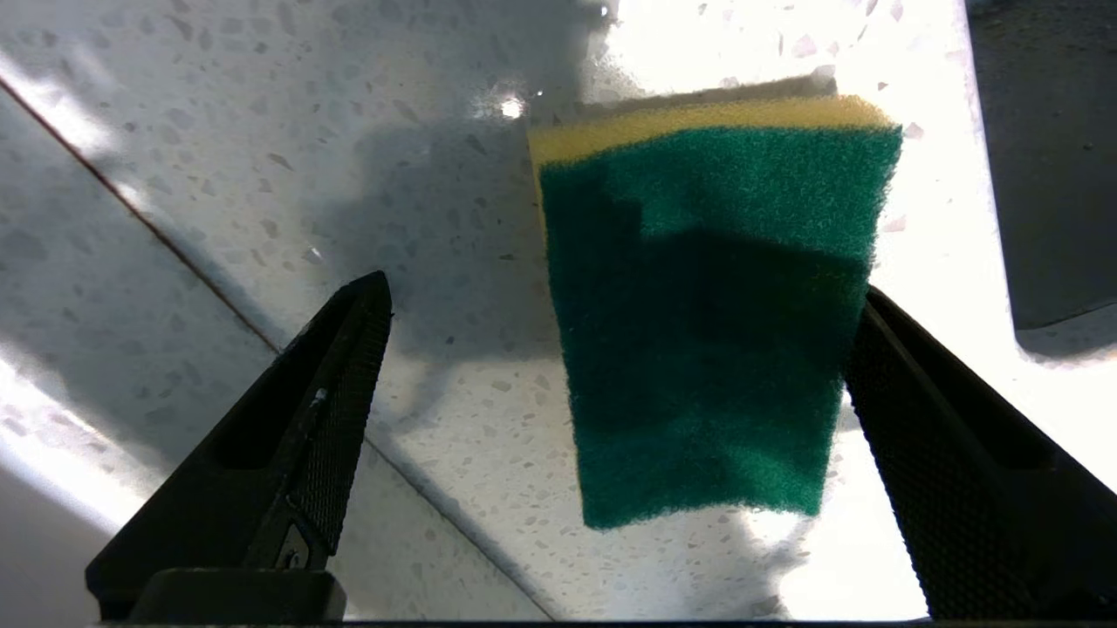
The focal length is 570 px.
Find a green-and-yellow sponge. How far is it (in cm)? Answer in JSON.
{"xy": [710, 322], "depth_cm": 11.2}
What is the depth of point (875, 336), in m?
0.101
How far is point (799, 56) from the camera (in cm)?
9.8
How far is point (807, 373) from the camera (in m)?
0.113
